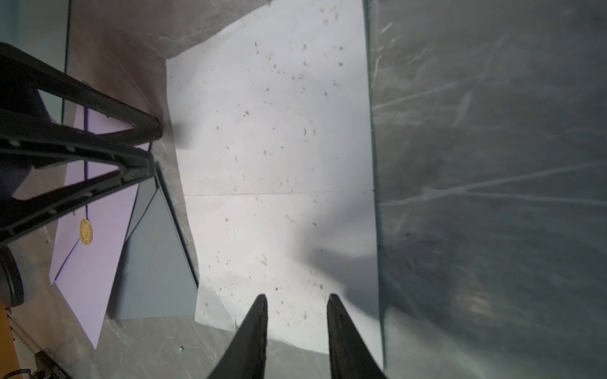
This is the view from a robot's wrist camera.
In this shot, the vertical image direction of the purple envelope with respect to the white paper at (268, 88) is down.
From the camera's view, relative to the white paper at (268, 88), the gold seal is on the left.
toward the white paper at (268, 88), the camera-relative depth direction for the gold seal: closer
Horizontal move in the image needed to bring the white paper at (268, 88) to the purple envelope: left.
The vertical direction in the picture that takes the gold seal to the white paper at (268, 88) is up.
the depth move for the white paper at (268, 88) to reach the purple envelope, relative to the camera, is farther
